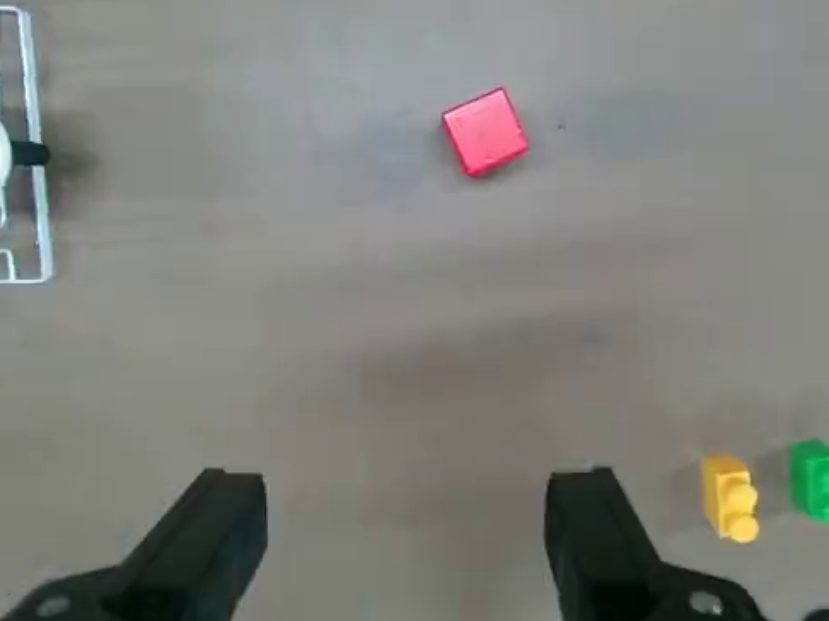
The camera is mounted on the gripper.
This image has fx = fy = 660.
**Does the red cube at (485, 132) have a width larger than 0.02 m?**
yes

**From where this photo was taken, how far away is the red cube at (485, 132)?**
46.3 cm

